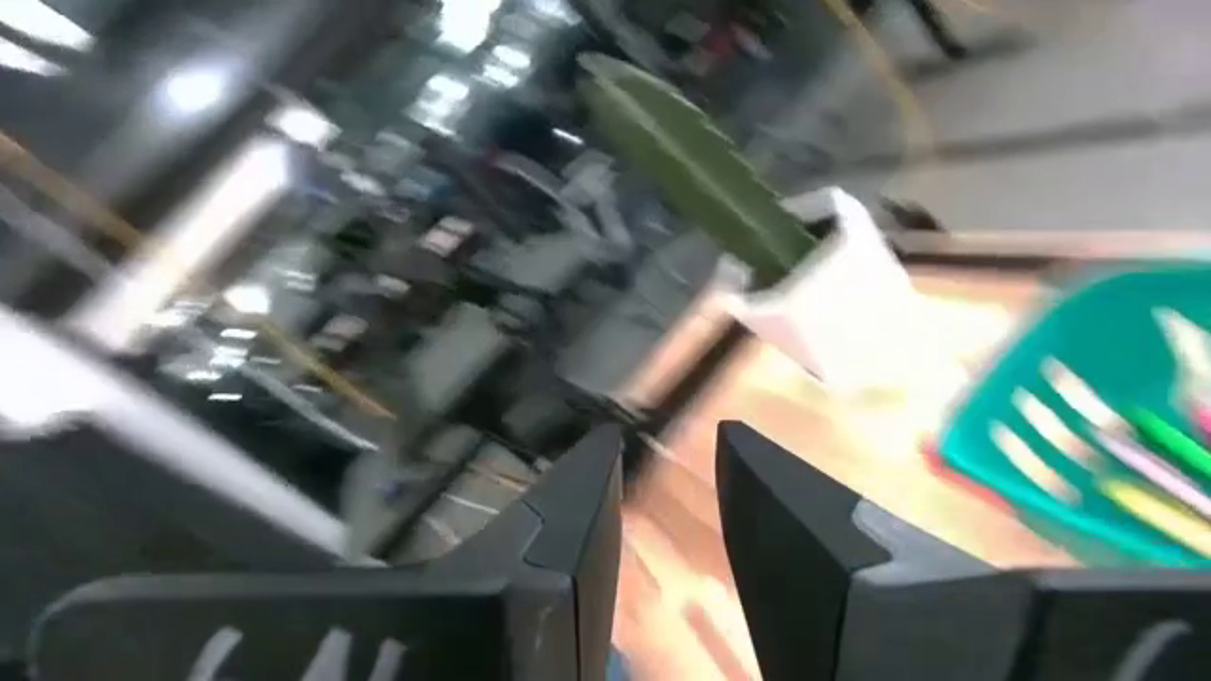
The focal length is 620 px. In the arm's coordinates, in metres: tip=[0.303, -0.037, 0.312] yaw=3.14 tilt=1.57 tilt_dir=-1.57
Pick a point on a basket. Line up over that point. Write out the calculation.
Basket: pixel (1094, 331)
Spot straight below the gripper: below the image
Offset right in the image: about 0.158 m
Offset up in the image: about 0.248 m
Image right, in the arm's axes = (cos(yaw), sin(yaw)) = (cos(3.14), sin(3.14)) = (-1.000, 0.002)
Image up, in the arm's axes = (-sin(yaw), cos(yaw)) = (-0.002, -1.000)
Move = offset right * image right + offset up * image up = 0.158 * (-1.000, 0.002) + 0.248 * (-0.002, -1.000) = (-0.158, -0.248) m
Target = tip + move = (0.303, -0.037) + (-0.158, -0.248) = (0.145, -0.285) m
Distance to move = sqrt((-0.158)^2 + (-0.248)^2) = 0.294 m
Lined up already (within 0.02 m)? 0.294 >= 0.02, so no
